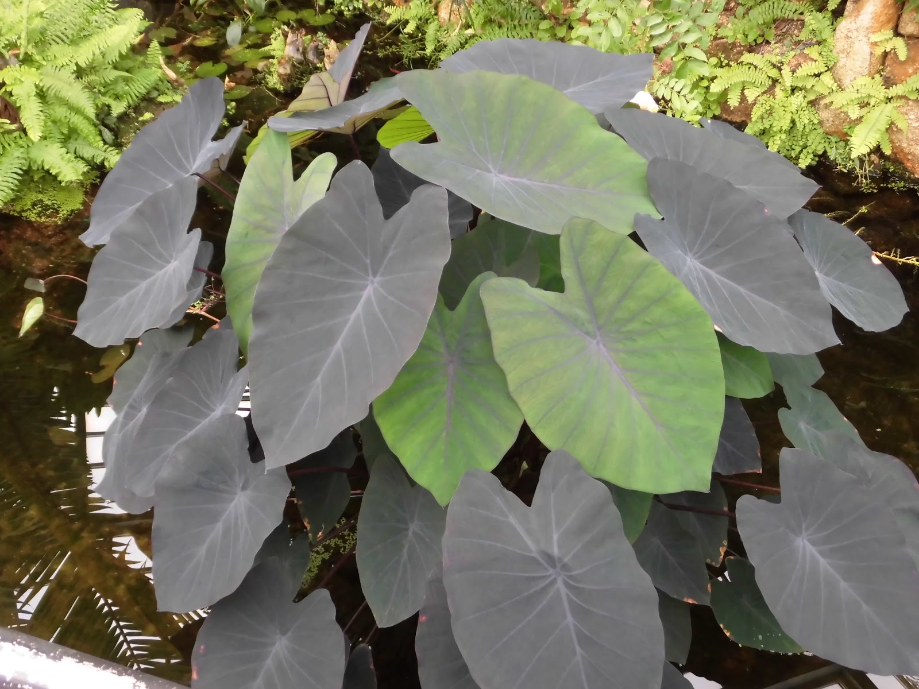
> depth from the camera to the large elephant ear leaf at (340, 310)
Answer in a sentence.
Its depth is about 79.5 cm.
